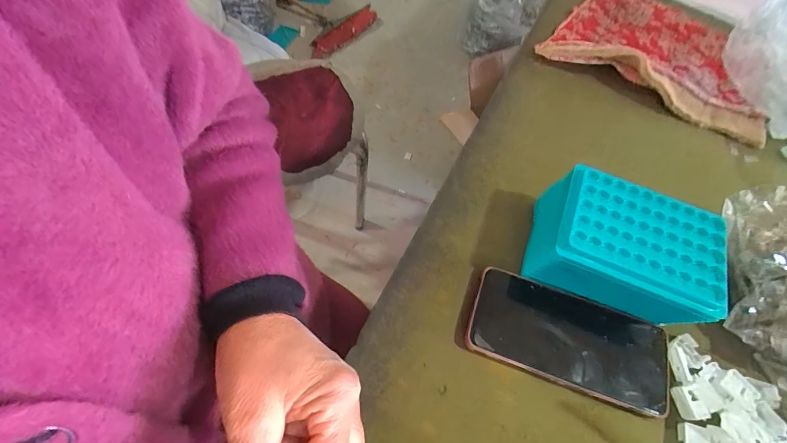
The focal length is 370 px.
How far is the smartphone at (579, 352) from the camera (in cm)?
32.0
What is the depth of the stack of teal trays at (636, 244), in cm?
32.9
